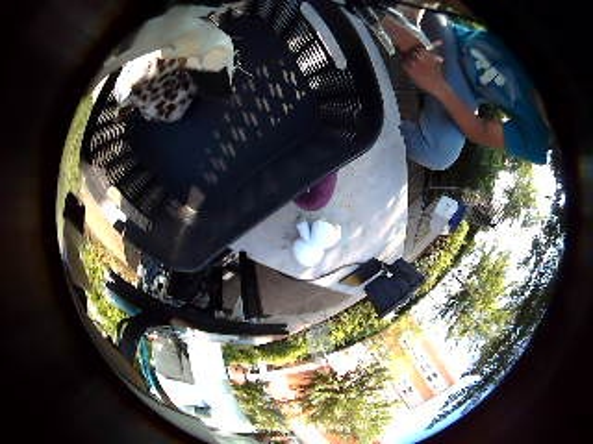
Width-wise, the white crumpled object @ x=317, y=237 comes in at 113 mm.
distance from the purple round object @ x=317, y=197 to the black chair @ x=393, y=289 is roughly 1130 mm
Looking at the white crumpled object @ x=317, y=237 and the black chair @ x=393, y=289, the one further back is the black chair.
